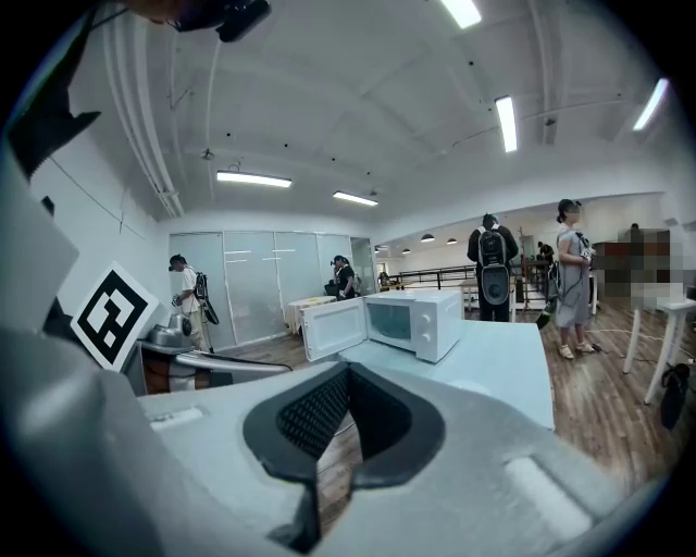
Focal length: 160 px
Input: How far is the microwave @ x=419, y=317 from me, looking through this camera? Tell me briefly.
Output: Approximately 1.9 ft.
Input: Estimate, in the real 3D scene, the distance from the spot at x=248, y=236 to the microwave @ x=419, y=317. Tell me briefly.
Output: Around 11.4 ft, point to point.
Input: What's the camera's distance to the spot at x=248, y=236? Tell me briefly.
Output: I'd say 9.7 ft.
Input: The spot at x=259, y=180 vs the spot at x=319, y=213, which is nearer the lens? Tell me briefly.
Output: The spot at x=259, y=180 is nearer.
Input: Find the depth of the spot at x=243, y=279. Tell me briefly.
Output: About 9.4 ft.
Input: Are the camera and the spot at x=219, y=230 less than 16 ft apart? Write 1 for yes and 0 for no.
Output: 1
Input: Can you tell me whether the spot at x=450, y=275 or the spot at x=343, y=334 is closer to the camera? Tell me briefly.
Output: The spot at x=343, y=334 is closest.
